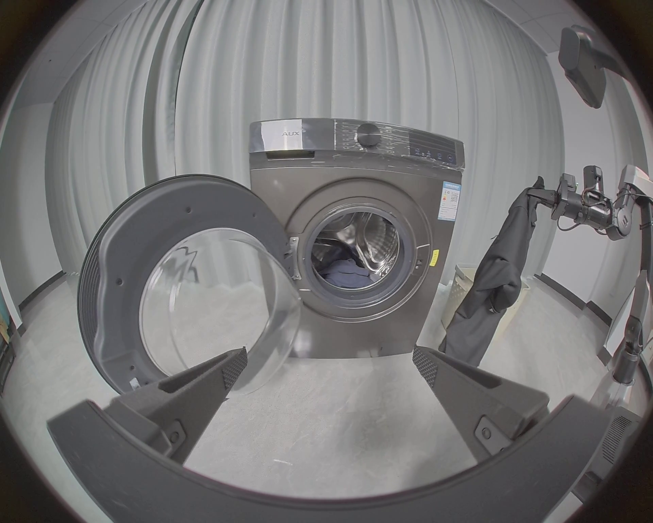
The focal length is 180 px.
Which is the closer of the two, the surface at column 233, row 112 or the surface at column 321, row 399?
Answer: Closer: the surface at column 321, row 399
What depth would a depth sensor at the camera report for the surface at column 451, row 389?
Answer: Roughly 5.9cm from the viewpoint.
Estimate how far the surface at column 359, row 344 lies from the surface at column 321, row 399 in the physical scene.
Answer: Roughly 25.3cm in a straight line.
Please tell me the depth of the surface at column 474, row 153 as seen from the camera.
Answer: 81.3cm.
